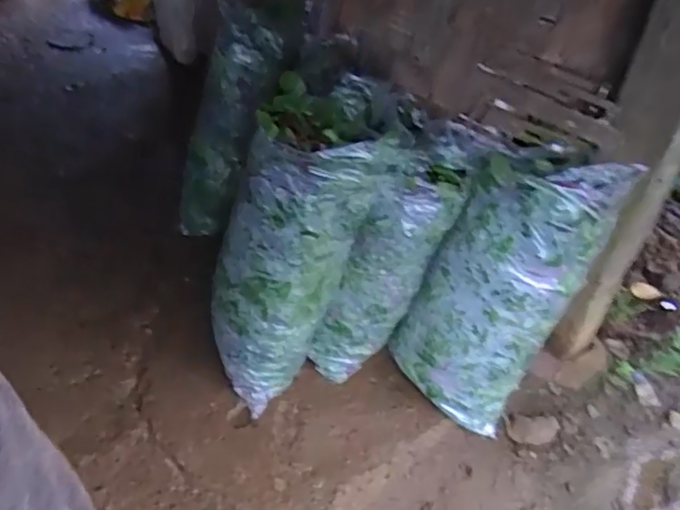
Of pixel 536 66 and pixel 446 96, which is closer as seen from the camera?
pixel 536 66

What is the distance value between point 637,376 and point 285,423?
921 mm

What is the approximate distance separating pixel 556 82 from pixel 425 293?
0.529m

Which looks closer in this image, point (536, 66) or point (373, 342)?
point (536, 66)

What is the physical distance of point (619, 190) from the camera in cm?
108.0

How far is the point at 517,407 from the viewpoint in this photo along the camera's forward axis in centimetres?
149.0

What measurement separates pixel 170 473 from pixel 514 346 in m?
0.795

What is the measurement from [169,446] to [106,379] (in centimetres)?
24.9

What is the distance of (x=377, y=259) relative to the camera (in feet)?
4.254

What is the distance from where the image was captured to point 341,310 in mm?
1390

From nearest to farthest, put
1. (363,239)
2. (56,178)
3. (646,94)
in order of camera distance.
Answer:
(646,94) < (363,239) < (56,178)

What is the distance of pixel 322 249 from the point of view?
1.182 m

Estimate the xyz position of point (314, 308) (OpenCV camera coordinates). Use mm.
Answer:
(-56, 117, 1300)

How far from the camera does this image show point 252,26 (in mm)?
1512

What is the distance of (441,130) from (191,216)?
88.3cm

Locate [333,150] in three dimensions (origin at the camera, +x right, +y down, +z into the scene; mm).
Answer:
(-12, -190, 1076)

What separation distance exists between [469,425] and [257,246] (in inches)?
26.45

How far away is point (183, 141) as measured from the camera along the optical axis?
2.064 m

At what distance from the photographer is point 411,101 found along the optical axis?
1.388m

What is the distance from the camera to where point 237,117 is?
1.532 metres

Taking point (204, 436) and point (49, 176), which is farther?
point (49, 176)

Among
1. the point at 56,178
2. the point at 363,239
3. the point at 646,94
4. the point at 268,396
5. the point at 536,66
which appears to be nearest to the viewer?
the point at 646,94

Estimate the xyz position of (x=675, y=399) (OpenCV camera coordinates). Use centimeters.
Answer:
(86.2, 37.0, 151.3)
